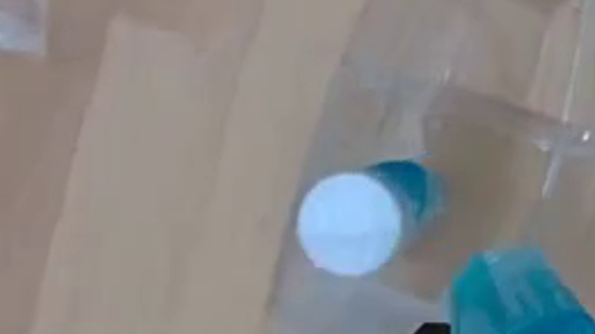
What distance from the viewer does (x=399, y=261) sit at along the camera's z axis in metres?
0.253

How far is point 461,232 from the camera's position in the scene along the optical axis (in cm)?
24.8

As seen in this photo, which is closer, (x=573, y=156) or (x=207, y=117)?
(x=573, y=156)

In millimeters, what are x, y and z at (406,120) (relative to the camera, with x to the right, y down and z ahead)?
(37, -16, 251)

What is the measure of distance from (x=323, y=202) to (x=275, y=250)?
0.101 metres

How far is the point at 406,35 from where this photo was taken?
250mm

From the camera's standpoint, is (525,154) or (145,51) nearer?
(525,154)

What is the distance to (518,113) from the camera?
0.243m

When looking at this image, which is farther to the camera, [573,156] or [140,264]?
[140,264]

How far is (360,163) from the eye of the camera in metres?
0.254

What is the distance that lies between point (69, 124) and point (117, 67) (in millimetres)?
26

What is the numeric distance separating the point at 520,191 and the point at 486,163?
15 millimetres

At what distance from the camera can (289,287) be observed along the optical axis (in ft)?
0.855

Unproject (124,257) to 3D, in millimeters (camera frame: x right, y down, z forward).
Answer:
(-58, 32, 272)

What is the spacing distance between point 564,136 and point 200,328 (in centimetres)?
14.2

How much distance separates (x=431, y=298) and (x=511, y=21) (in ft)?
0.320

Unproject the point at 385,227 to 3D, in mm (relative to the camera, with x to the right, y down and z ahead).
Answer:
(19, 13, 159)

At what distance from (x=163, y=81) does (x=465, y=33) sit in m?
0.103

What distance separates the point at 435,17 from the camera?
24.8 cm

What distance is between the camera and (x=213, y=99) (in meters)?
0.264

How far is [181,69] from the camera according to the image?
0.873 ft
